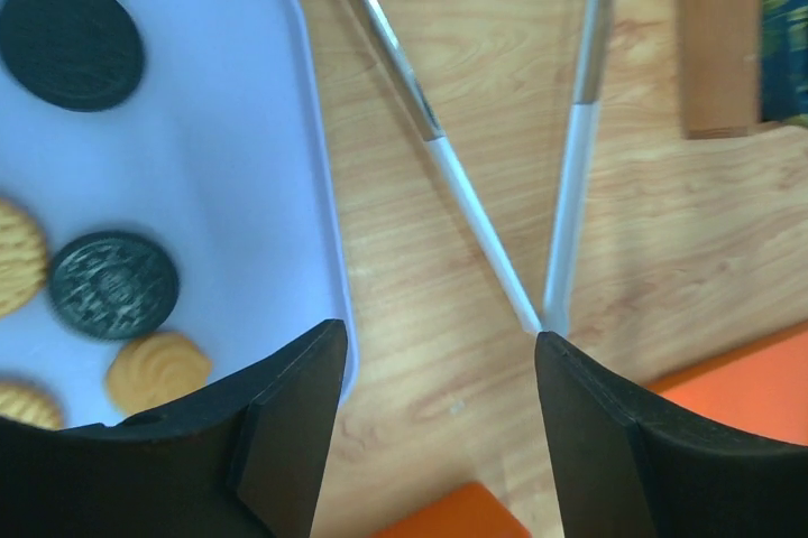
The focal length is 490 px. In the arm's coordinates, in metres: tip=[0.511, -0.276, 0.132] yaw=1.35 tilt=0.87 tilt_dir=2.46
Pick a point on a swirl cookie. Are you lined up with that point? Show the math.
Swirl cookie: at (14, 400)
Spot straight below the gripper: (343, 286)
Error right in the image ≈ -0.133 m
Error up in the image ≈ -0.039 m
Image right, in the arm's axes = (cos(yaw), sin(yaw)) = (cos(1.35), sin(1.35)) = (0.219, 0.976)
Image up, in the arm's axes = (-sin(yaw), cos(yaw)) = (-0.976, 0.219)
Move = error right * image right + error up * image up = -0.133 * (0.219, 0.976) + (-0.039) * (-0.976, 0.219) = (0.009, -0.138) m
New position = tip + move = (0.511, -0.276) + (0.009, -0.138) = (0.520, -0.414) m
Distance to move = sqrt(0.009^2 + (-0.138)^2) = 0.138 m
Lined up (within 0.02 m)? 0.138 >= 0.02, so no
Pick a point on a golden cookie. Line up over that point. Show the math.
Golden cookie: at (0, 241)
Spot straight below the gripper: (343, 286)
Error right in the image ≈ -0.130 m
Error up in the image ≈ 0.024 m
Image right, in the arm's axes = (cos(yaw), sin(yaw)) = (cos(1.35), sin(1.35)) = (0.219, 0.976)
Image up, in the arm's axes = (-sin(yaw), cos(yaw)) = (-0.976, 0.219)
Move = error right * image right + error up * image up = -0.130 * (0.219, 0.976) + 0.024 * (-0.976, 0.219) = (-0.052, -0.122) m
New position = tip + move = (0.511, -0.276) + (-0.052, -0.122) = (0.459, -0.398) m
Distance to move = sqrt((-0.052)^2 + (-0.122)^2) = 0.133 m
Lined up to begin with (within 0.02 m)? 0.133 >= 0.02, so no
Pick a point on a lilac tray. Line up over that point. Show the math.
Lilac tray: at (192, 167)
Spot straight below the gripper: (343, 286)
Error right in the image ≈ -0.066 m
Error up in the image ≈ 0.055 m
Image right, in the arm's axes = (cos(yaw), sin(yaw)) = (cos(1.35), sin(1.35)) = (0.219, 0.976)
Image up, in the arm's axes = (-sin(yaw), cos(yaw)) = (-0.976, 0.219)
Move = error right * image right + error up * image up = -0.066 * (0.219, 0.976) + 0.055 * (-0.976, 0.219) = (-0.068, -0.052) m
New position = tip + move = (0.511, -0.276) + (-0.068, -0.052) = (0.443, -0.328) m
Distance to move = sqrt((-0.068)^2 + (-0.052)^2) = 0.086 m
Lined up to begin with (within 0.02 m)? 0.086 >= 0.02, so no
